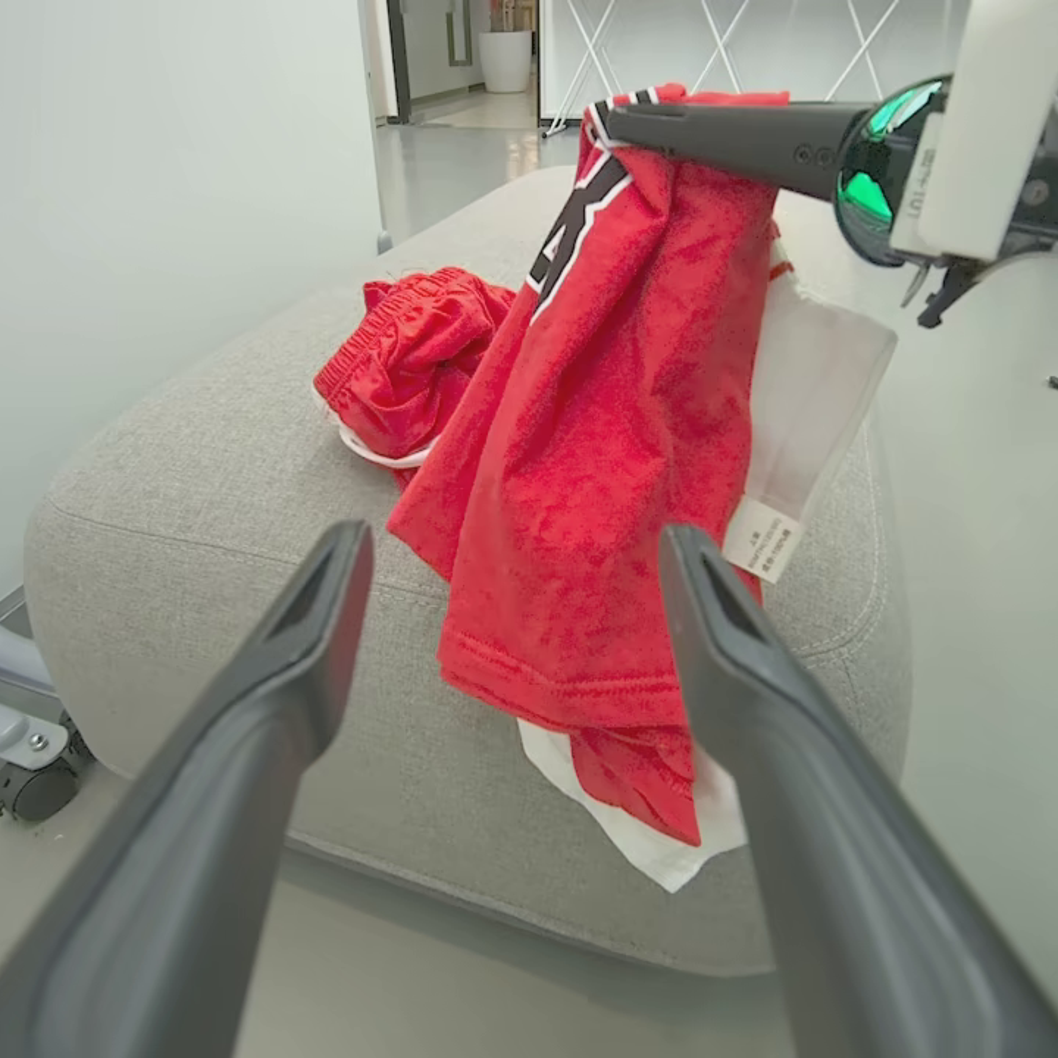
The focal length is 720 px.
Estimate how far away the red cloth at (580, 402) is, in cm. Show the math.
Physical size ≈ 20.1 cm
Opposite edges: (537, 724), (614, 151)
Size in the image = √((614 − 537)² + (724 − 151)²) = 578 px
Depth = focal length × physical size / size in the image = 720 × 20.1 / 578 = 25.0 cm
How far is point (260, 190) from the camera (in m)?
1.031
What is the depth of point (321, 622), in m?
0.084
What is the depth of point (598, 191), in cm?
23.8
